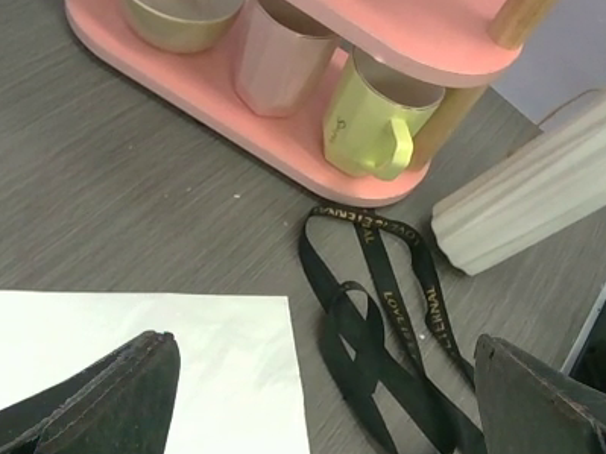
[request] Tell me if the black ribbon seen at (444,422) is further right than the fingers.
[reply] yes
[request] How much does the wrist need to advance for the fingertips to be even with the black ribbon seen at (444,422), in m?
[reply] 0.141
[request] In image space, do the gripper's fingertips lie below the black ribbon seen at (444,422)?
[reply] no
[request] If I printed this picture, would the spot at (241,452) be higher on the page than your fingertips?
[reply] no
